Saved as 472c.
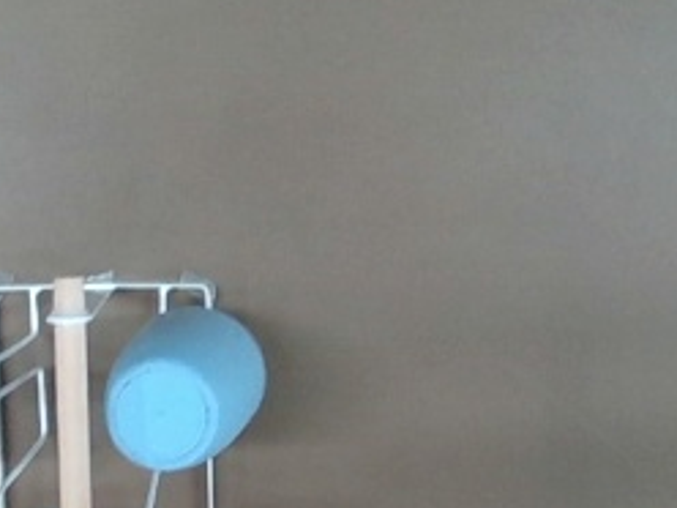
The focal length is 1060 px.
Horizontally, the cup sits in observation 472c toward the left.
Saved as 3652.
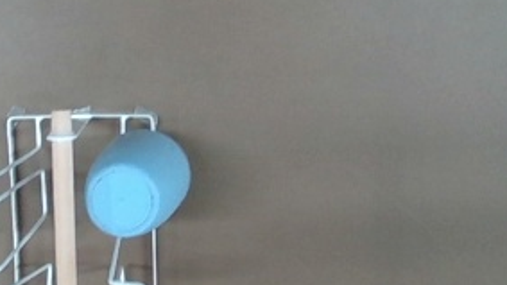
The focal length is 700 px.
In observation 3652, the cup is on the left.
